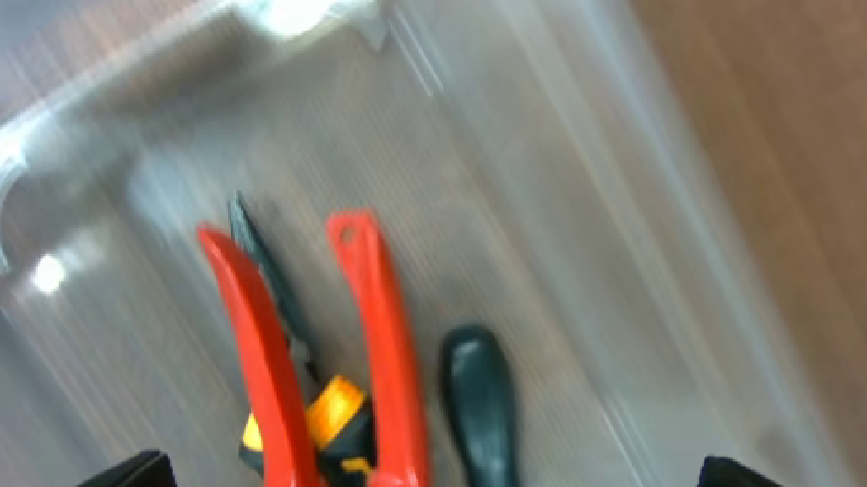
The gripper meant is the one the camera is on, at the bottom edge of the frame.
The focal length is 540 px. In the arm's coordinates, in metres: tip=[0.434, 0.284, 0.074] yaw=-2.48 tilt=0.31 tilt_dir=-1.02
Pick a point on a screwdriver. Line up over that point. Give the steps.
Screwdriver: at (473, 364)
Spot straight below the gripper: (430, 364)
Gap right in the picture: about 0.012 m
Gap up in the picture: about 0.003 m
Picture right, in the arm's axes = (cos(yaw), sin(yaw)) = (cos(-2.48), sin(-2.48)) = (-0.789, -0.614)
Picture up, in the arm's axes = (-sin(yaw), cos(yaw)) = (0.614, -0.789)
Move = gap right * picture right + gap up * picture up = 0.012 * (-0.789, -0.614) + 0.003 * (0.614, -0.789) = (-0.008, -0.010) m
Target = tip + move = (0.434, 0.284) + (-0.008, -0.010) = (0.426, 0.274) m
Length of the move = sqrt((-0.008)^2 + (-0.010)^2) = 0.013 m
Lined up before moving (within 0.02 m)? 0.013 < 0.02, so yes
